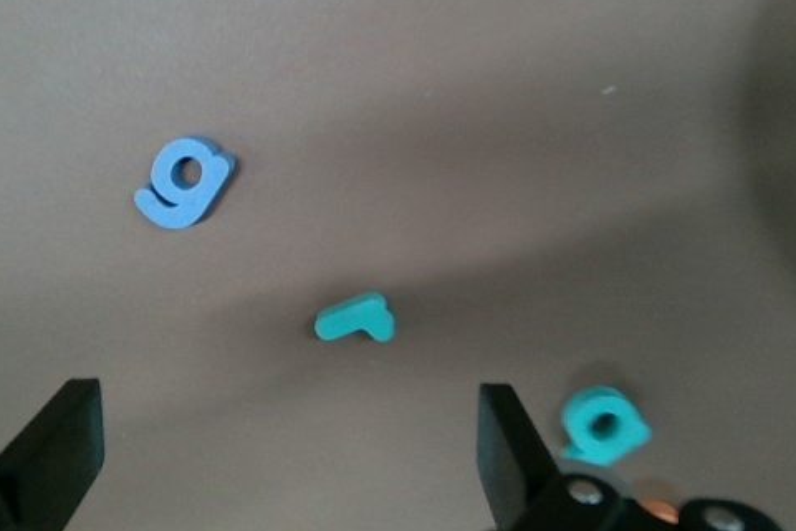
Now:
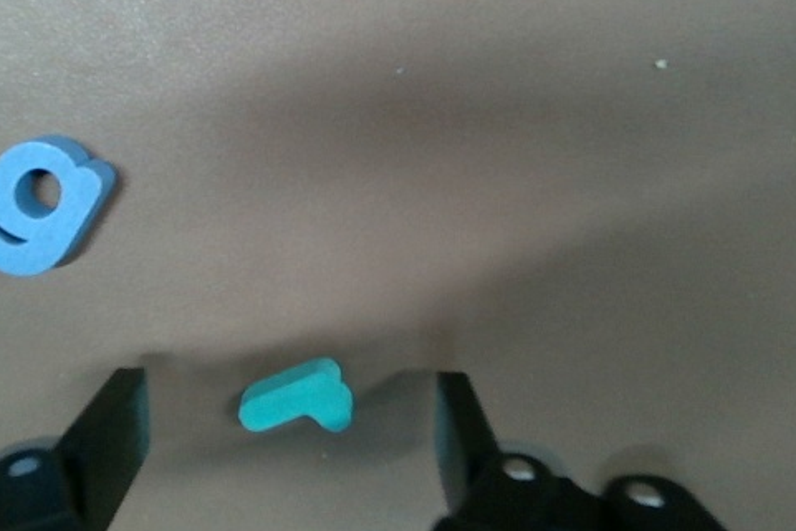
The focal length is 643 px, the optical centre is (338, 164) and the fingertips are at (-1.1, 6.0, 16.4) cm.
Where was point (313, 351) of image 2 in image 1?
[366, 286]
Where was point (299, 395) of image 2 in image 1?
[356, 315]
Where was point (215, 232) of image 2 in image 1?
[302, 202]
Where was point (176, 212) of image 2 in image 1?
[275, 188]
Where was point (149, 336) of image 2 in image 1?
[253, 274]
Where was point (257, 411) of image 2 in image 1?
[327, 325]
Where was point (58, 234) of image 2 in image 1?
[198, 201]
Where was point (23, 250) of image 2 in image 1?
[174, 211]
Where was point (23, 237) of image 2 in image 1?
[175, 202]
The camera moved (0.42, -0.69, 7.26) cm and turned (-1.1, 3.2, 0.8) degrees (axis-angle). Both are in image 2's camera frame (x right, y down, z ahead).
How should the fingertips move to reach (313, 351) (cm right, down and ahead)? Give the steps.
In image 1: (366, 286)
Lens distortion: small
Corrected for the turn = (366, 286) rotated by (1.1, -3.2, -0.8) degrees = (332, 273)
Shift in y = 273 - 351 = -78 px
Pixels from centre = 273 - 164 = 109 px
Depth = (focal length × move down - pixels from centre × move ahead) / shift = (643 × (-0.69) - 109 × 7.26) / (-78) = (-443.67 - 791.34) / (-78) = -1235.01 / (-78) = 15.8 cm
Right of the camera = (x - centre x) × depth / focal length = (313 - 338) × 15.8 / 643 = -0.6 cm
Down from the camera = (y - centre y) × depth / focal length = (351 - 164) × 15.8 / 643 = 4.6 cm
From the fingertips = (right, down, depth) - fingertips = (-0.6, 4.6, 15.8) - (-1.1, 6.0, 16.4) = (0.5, -1.4, -0.6) cm
If I closed now, would that point be between the fingertips? maybe
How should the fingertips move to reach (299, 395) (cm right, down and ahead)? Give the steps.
In image 1: (356, 315)
Lens distortion: small
Corrected for the turn = (356, 315) rotated by (1.1, -3.2, -0.8) degrees = (322, 302)
Shift in y = 302 - 395 = -93 px
Pixels from centre = 302 - 164 = 138 px
Depth = (focal length × move down - pixels from centre × move ahead) / shift = (643 × (-0.69) - 138 × 7.26) / (-93) = (-443.67 - 1001.88) / (-93) = -1445.55 / (-93) = 15.5 cm
Right of the camera = (x - centre x) × depth / focal length = (299 - 338) × 15.5 / 643 = -0.9 cm
Down from the camera = (y - centre y) × depth / focal length = (395 - 164) × 15.5 / 643 = 5.6 cm
From the fingertips = (right, down, depth) - fingertips = (-0.9, 5.6, 15.5) - (-1.1, 6.0, 16.4) = (0.2, -0.4, -0.9) cm
If I closed now, would that point be between the fingertips? yes
